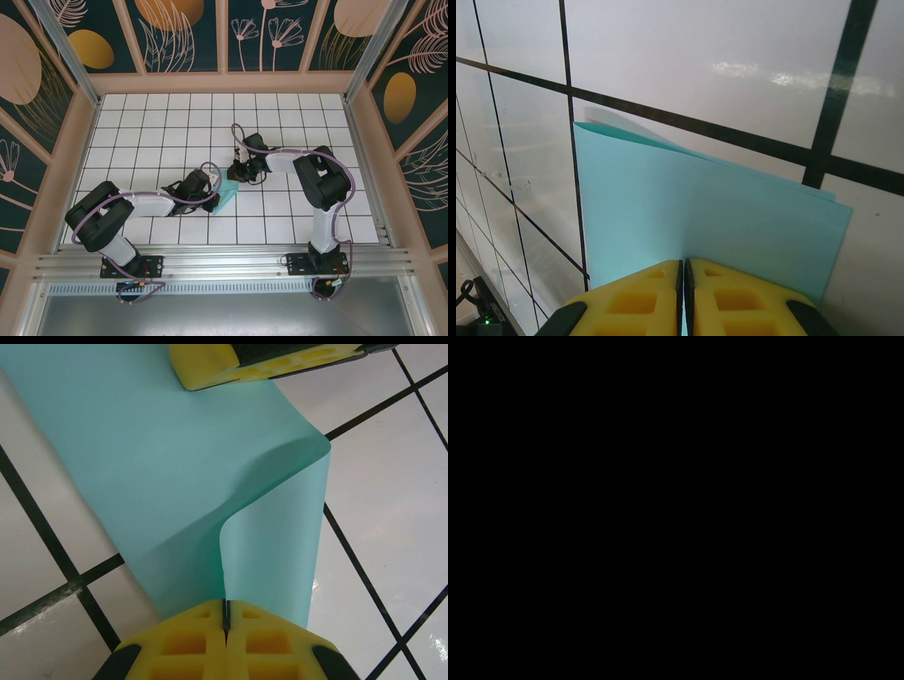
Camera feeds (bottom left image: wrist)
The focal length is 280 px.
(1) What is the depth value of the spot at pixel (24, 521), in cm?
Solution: About 8.6 centimeters.
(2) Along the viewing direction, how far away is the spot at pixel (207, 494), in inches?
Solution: About 4.2 inches.
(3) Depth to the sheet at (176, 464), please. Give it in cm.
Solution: About 10.5 centimeters.
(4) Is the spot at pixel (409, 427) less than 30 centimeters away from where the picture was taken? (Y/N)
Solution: Y.
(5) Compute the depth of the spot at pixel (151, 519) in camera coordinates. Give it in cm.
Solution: About 9.9 centimeters.
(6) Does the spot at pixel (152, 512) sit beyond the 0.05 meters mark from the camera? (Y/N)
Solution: Y.
